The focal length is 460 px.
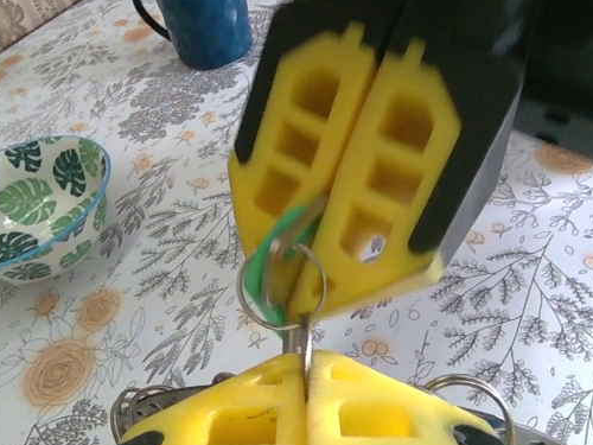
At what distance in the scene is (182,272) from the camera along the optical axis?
0.993 ft

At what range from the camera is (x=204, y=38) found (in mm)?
453

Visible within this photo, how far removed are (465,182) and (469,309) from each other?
19.5 cm

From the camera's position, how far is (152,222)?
1.108 ft

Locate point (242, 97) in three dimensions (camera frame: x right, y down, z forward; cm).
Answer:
(-5.1, -11.9, 43.7)

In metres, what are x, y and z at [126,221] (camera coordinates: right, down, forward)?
(-0.126, -0.001, 0.343)

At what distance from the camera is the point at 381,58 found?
93 millimetres

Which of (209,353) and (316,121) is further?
(209,353)

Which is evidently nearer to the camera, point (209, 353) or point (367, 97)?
point (367, 97)

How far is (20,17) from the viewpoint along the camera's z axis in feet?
2.031

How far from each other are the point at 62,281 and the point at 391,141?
0.286m

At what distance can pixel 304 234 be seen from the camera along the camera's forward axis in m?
0.101

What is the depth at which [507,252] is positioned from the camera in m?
0.280

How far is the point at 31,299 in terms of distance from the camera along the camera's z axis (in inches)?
11.96

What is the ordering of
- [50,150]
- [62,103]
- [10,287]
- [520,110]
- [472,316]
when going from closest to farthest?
[520,110] → [472,316] → [10,287] → [50,150] → [62,103]

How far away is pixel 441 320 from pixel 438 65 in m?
0.198

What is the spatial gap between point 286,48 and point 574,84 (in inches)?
2.65
